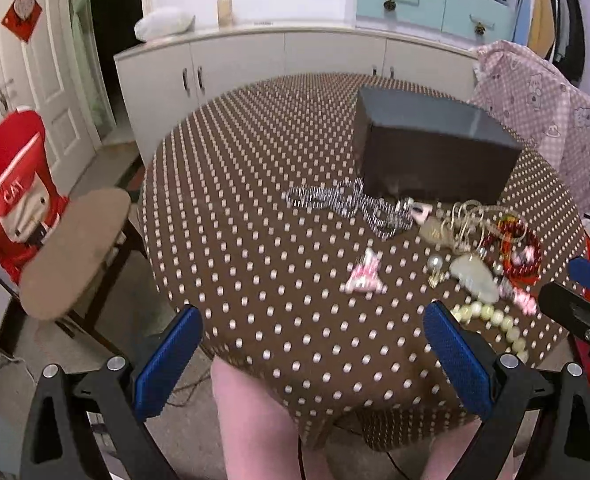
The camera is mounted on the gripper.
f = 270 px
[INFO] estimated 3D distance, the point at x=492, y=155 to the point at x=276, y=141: 21.3 centimeters
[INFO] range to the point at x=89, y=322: 51.9 centimeters
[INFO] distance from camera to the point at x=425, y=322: 10.3 centimeters
